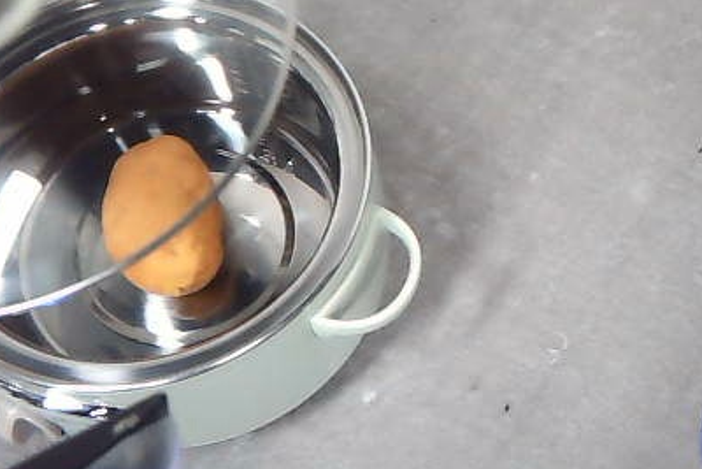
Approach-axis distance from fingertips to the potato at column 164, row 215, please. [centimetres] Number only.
28.6
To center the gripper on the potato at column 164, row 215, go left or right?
left
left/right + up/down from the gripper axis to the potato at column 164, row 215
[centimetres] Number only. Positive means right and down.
-14.6, 5.7
